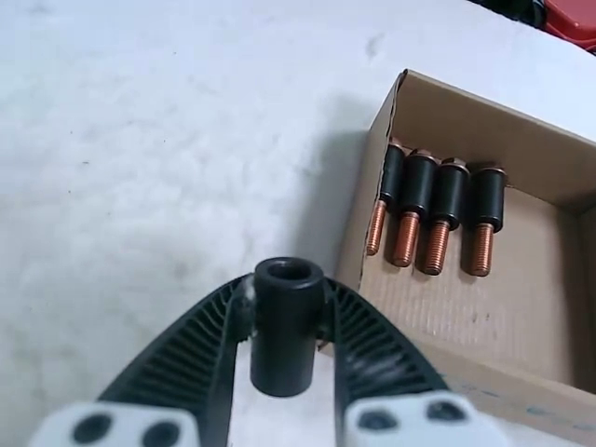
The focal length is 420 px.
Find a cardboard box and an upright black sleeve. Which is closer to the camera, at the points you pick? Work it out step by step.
Cardboard box: pixel (494, 130), depth ~ 23.7 cm
Upright black sleeve: pixel (284, 330), depth ~ 12.2 cm
Compare the depths: 12.2 < 23.7
Closer: upright black sleeve
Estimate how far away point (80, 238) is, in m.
0.193
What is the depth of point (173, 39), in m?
0.265
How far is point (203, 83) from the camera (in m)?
0.254
